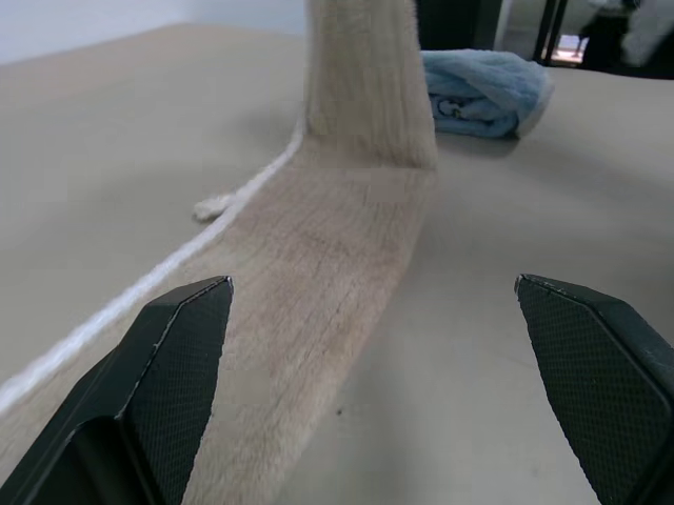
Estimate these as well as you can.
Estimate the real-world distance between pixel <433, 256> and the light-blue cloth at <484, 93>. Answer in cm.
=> 19.0
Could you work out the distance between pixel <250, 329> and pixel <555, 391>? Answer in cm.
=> 11.8
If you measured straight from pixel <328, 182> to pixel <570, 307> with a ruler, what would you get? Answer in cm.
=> 20.1
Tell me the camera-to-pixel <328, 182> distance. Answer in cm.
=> 26.6
